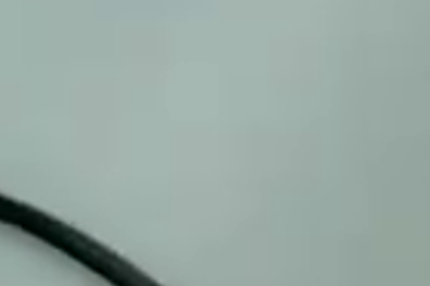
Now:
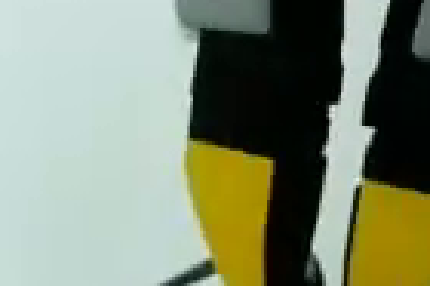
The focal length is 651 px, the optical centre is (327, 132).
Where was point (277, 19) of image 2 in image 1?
out of view
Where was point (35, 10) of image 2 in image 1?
out of view
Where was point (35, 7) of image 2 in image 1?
out of view
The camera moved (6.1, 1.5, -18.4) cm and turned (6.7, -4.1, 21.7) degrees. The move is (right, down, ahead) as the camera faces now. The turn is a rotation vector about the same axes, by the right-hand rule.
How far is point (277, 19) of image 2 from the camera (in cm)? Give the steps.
Match in image 1: out of view, so can't triangulate
Estimated depth ≈ 12.3 cm
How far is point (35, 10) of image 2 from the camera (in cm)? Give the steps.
Match in image 1: out of view, so can't triangulate
Estimated depth ≈ 45.3 cm
